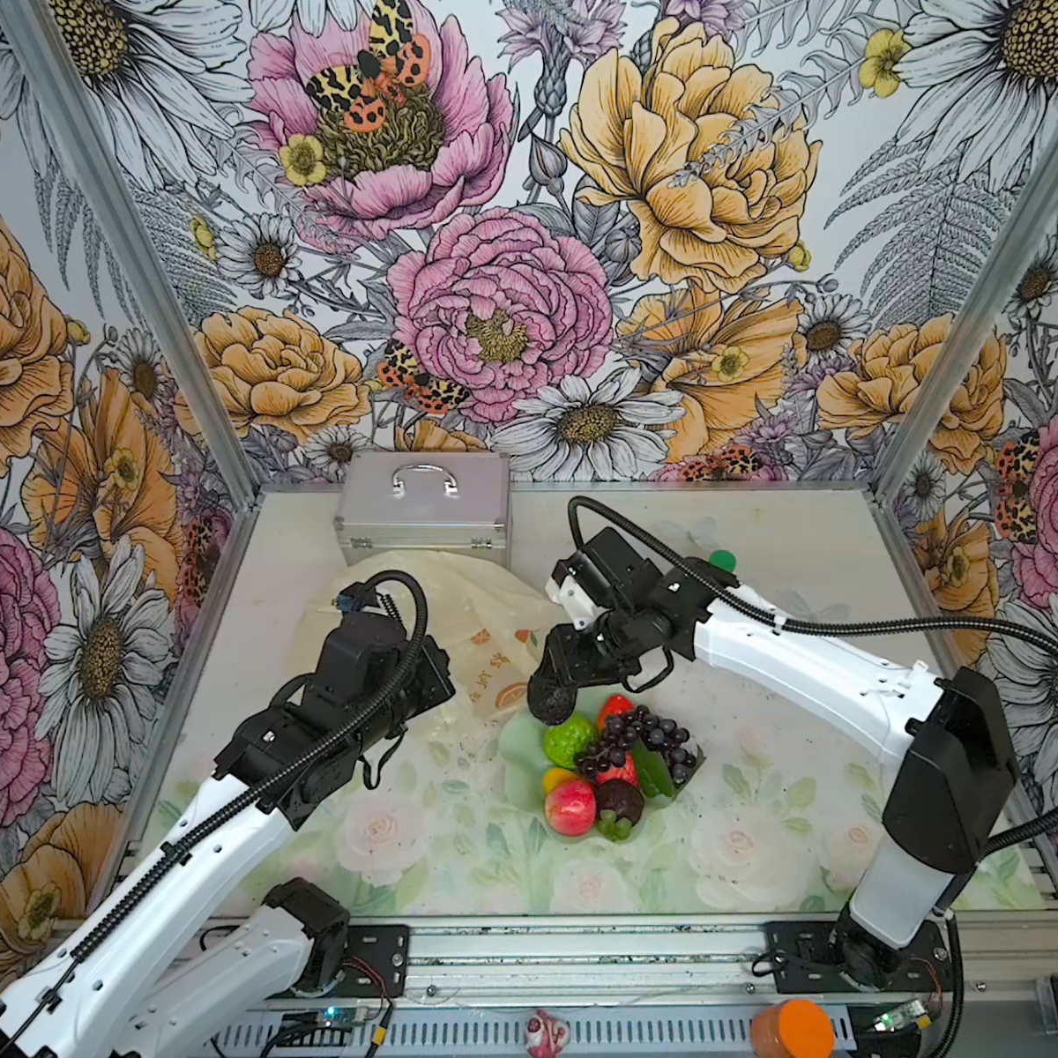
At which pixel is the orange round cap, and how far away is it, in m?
(799, 1028), 0.625 m
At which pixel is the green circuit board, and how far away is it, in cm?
(913, 1014), 72.0 cm
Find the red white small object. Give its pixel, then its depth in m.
(545, 1037), 0.667 m
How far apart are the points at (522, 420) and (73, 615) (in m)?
0.712
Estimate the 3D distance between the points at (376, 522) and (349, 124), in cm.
51.5
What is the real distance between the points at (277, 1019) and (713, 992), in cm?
47.7
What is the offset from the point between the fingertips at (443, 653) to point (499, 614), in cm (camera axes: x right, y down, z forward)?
5.7, -3.3, 12.9
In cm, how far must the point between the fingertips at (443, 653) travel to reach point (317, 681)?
22.6
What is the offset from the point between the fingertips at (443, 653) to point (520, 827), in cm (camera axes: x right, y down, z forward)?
8.6, 23.4, 8.3
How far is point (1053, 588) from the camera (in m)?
0.886
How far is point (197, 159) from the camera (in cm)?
86.2
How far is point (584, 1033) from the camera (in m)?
0.713
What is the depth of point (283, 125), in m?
0.837
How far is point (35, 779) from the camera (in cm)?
75.4
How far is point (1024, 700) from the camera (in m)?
0.930
